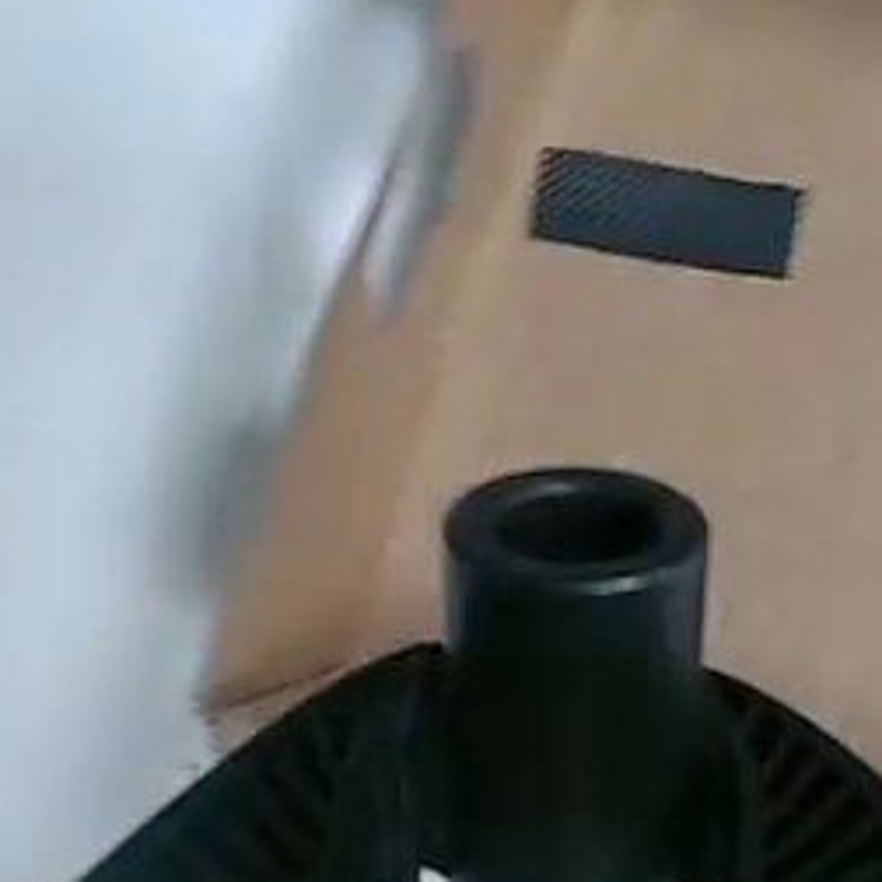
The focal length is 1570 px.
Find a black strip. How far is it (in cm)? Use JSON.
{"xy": [617, 204], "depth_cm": 28.4}
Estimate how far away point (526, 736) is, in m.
0.123
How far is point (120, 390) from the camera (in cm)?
29.3
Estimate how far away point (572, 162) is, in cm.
28.5
